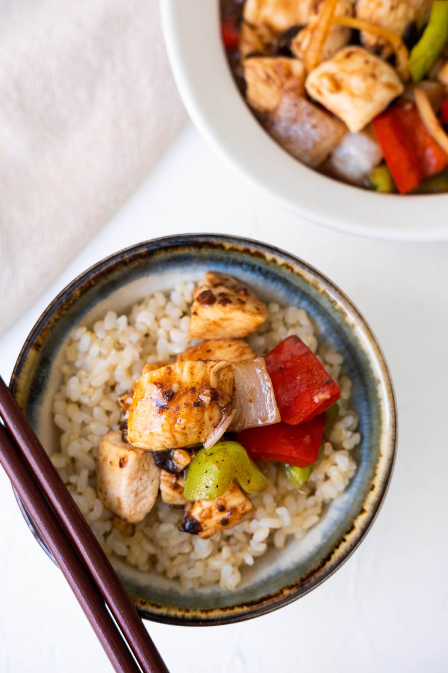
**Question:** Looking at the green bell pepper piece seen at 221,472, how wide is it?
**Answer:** Around 2.4 centimeters

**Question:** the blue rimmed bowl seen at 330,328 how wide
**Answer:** Around 13.6 centimeters

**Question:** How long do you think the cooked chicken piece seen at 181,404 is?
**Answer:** Around 3.9 centimeters

